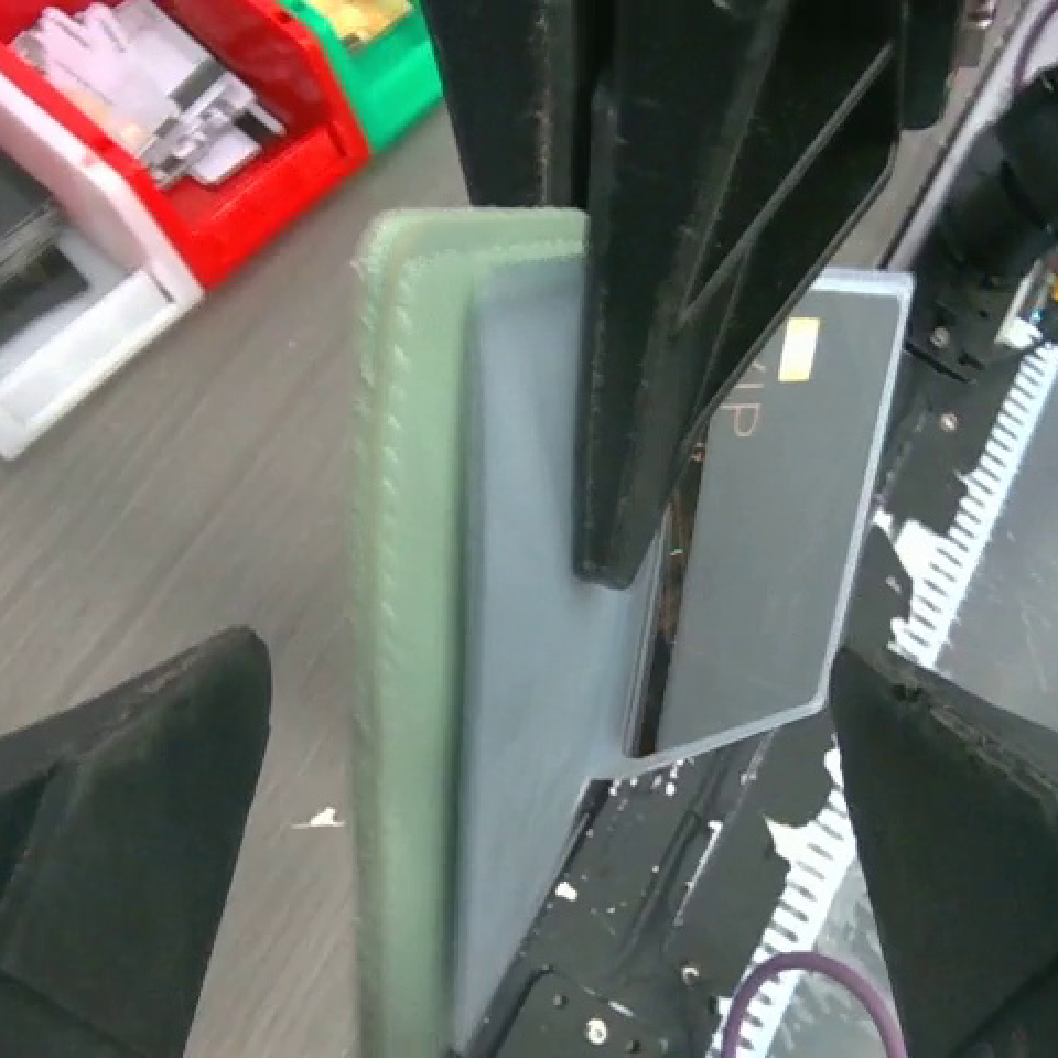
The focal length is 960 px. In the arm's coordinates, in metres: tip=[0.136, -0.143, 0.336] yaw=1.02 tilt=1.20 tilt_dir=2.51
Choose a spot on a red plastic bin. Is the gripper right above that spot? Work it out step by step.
Red plastic bin: pixel (228, 219)
Spot straight below the gripper: (545, 648)
Error right in the image: about -0.108 m
Error up in the image: about 0.260 m
Image right, in the arm's axes = (cos(yaw), sin(yaw)) = (cos(1.02), sin(1.02)) = (0.523, 0.852)
Image up, in the arm's axes = (-sin(yaw), cos(yaw)) = (-0.852, 0.523)
Move = error right * image right + error up * image up = -0.108 * (0.523, 0.852) + 0.260 * (-0.852, 0.523) = (-0.278, 0.044) m
New position = tip + move = (0.136, -0.143) + (-0.278, 0.044) = (-0.142, -0.099) m
Length of the move = sqrt((-0.278)^2 + 0.044^2) = 0.281 m
Lined up (within 0.02 m)? 0.281 >= 0.02, so no
